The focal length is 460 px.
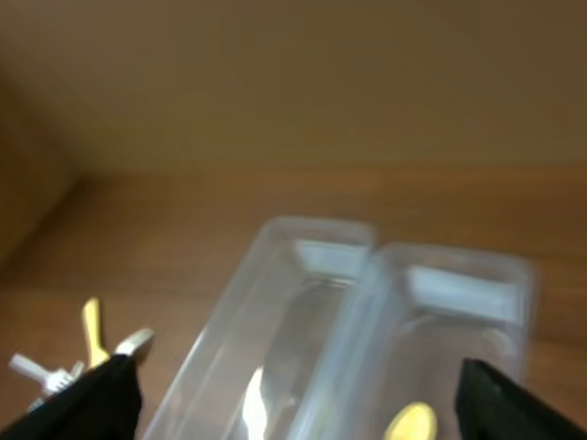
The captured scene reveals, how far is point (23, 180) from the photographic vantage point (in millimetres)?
876

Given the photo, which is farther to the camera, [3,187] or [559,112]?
[3,187]

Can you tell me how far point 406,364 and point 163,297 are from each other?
0.340 meters

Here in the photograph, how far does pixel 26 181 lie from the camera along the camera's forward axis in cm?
87.9

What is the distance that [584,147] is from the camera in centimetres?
49.3

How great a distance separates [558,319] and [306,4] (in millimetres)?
399

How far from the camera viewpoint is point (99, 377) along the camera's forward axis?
8.0cm

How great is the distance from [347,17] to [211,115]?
278 millimetres

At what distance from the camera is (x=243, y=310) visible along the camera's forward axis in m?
0.471

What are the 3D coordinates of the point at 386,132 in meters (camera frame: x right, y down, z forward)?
(0.119, -0.112, 0.584)

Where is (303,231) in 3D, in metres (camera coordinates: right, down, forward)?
(0.011, 0.012, 0.487)

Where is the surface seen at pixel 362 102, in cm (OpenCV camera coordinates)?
(8.5, -14.5, 56.1)

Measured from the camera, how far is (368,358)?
45.8 cm

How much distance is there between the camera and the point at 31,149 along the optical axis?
34.77 inches

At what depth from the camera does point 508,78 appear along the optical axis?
0.465 m

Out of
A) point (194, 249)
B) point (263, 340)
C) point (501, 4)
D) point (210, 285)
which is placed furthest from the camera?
point (194, 249)

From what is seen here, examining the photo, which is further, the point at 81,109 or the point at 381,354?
the point at 81,109

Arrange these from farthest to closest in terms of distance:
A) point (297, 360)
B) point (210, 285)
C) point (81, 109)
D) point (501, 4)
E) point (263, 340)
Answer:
point (81, 109), point (210, 285), point (263, 340), point (297, 360), point (501, 4)

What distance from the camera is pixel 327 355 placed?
1.562ft

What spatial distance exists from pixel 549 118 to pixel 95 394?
0.526 meters

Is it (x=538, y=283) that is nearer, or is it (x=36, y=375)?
(x=538, y=283)

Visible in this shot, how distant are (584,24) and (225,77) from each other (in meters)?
0.411

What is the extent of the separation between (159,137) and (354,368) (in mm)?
522
